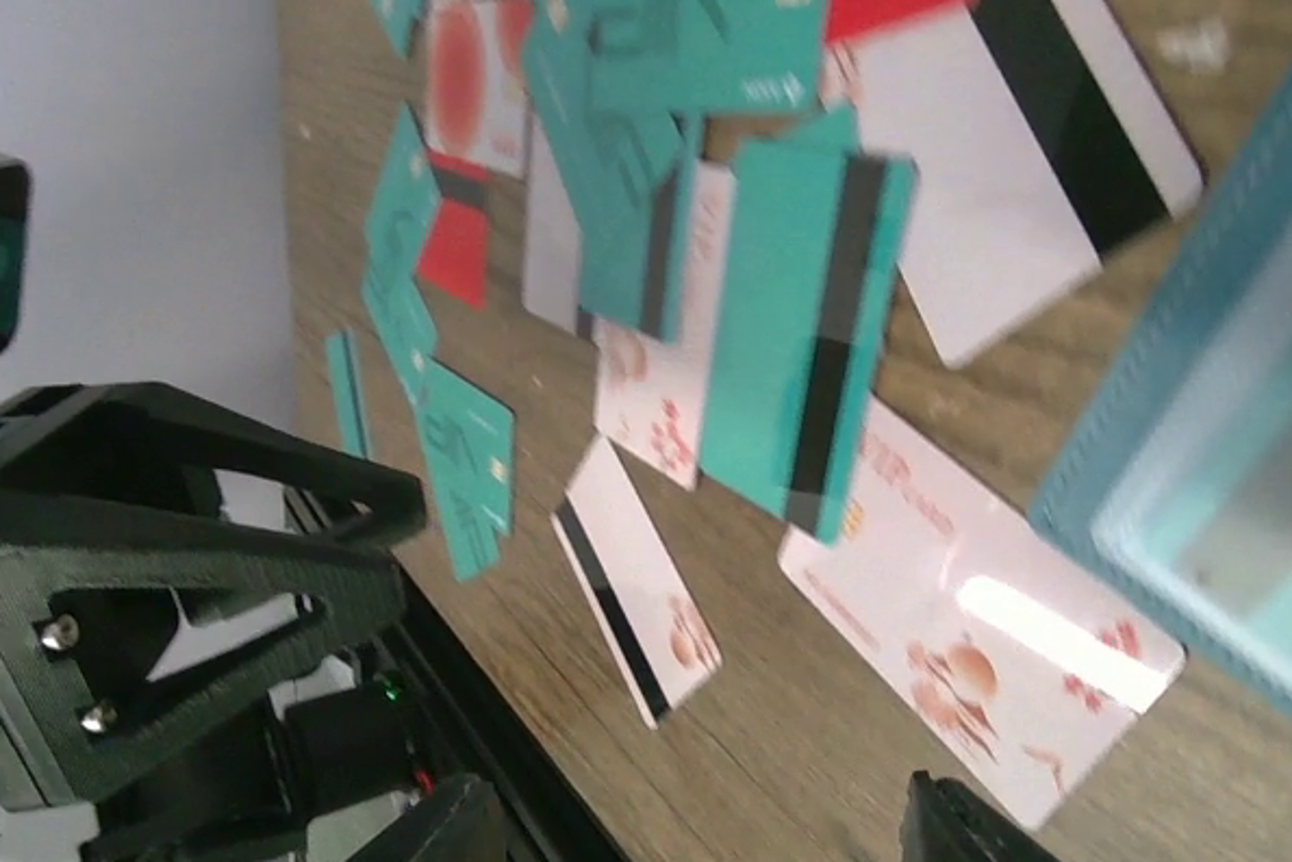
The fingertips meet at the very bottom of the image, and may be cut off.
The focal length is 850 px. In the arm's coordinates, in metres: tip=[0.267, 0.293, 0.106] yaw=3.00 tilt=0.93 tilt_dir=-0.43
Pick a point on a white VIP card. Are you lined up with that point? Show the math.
White VIP card: pixel (1010, 650)
Where the gripper would land if lowered vertically: (1117, 649)
Error right in the image ≈ -0.020 m
Error up in the image ≈ -0.007 m
Image right, in the arm's axes = (cos(yaw), sin(yaw)) = (cos(3.00), sin(3.00)) = (-0.990, 0.141)
Image up, in the arm's axes = (-sin(yaw), cos(yaw)) = (-0.141, -0.990)
Move = error right · image right + error up · image up = -0.020 · (-0.990, 0.141) + (-0.007) · (-0.141, -0.990) = (0.021, 0.004) m
New position = tip + move = (0.267, 0.293) + (0.021, 0.004) = (0.288, 0.297) m
Distance to move = √(0.021² + 0.004²) = 0.021 m
Lined up (within 0.02 m)? 0.021 ≥ 0.02, so no
